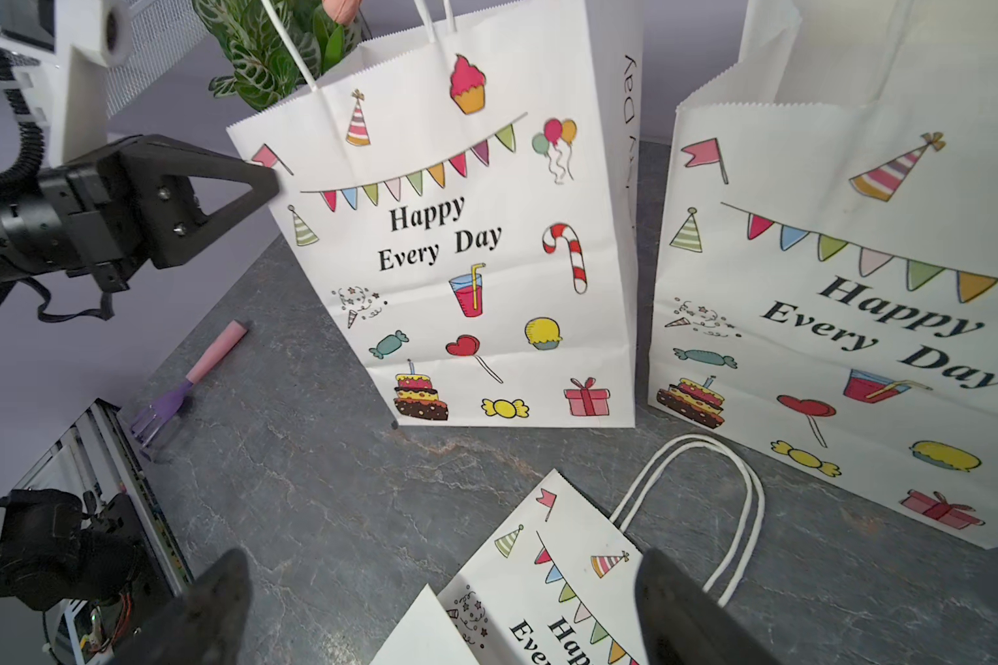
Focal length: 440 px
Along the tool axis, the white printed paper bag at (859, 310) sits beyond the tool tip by 0.124 metres.
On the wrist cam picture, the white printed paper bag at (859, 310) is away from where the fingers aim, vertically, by 0.004 metres up.
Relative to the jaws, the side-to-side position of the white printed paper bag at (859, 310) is 0.193 metres to the right.
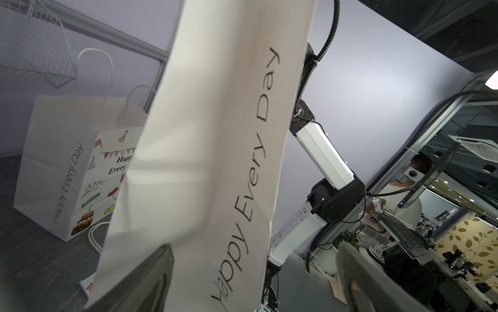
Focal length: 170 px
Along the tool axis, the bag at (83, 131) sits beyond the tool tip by 0.259 metres.
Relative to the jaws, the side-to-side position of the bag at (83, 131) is 0.326 metres to the left.
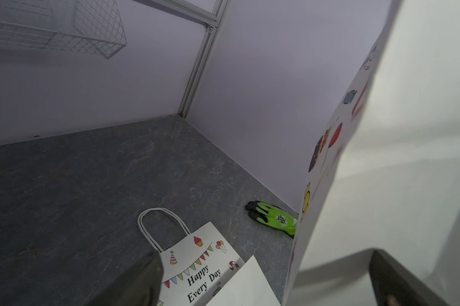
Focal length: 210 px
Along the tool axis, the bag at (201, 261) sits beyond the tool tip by 0.243 metres.
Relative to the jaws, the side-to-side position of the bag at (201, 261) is 0.133 metres to the left.
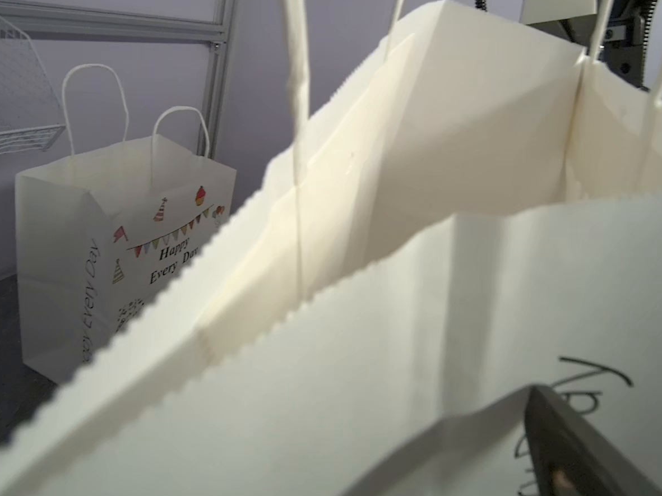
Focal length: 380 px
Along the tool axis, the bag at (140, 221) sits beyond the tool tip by 0.310 metres.
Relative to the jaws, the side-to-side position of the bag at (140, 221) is 0.246 metres to the left.
